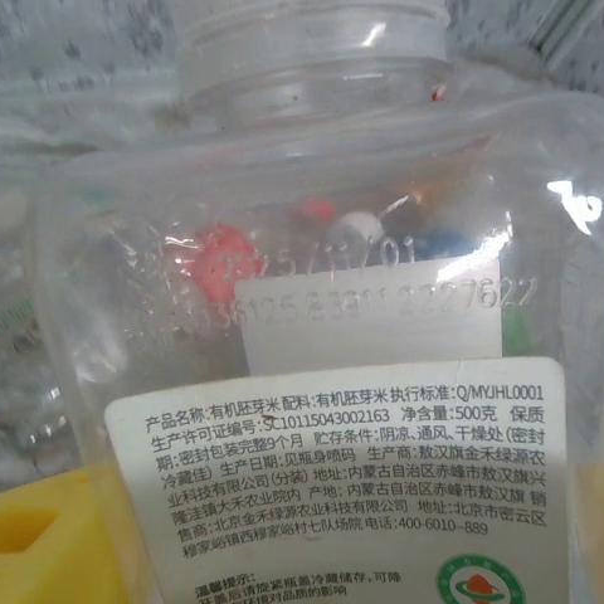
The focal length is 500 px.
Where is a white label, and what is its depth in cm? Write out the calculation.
Location: (402, 483)
Edges: (126, 481), (565, 481)
Apparent size = 565 - 126 = 439 px
Actual size ≈ 5.4 cm
Depth = focal length * actual size / apparent size = 500 * 5.4 / 439 = 6.2 cm
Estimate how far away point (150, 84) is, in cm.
41.1
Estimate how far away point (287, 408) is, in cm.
6.0
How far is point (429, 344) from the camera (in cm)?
6.1
